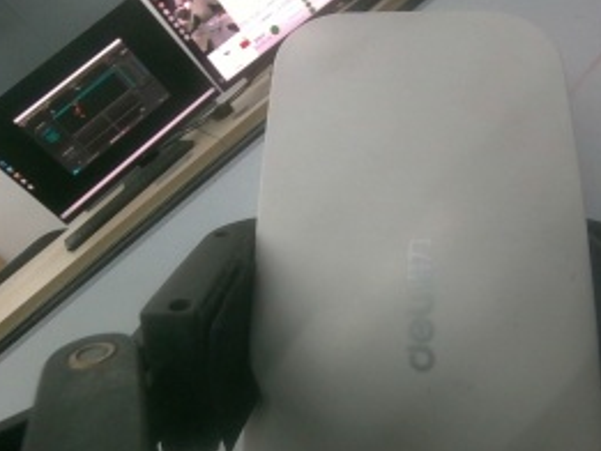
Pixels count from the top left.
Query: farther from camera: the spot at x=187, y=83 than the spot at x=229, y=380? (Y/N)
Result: Y.
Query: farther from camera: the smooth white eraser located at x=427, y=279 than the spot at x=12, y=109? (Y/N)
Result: N.
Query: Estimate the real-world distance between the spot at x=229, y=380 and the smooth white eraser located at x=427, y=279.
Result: 37 mm.
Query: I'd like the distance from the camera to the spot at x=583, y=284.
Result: 82 mm.
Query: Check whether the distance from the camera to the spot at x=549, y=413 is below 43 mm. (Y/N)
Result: N.
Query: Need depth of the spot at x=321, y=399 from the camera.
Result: 85 mm.
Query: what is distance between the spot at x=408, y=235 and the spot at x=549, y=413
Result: 38 mm.
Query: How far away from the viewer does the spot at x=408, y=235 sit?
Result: 89 mm.
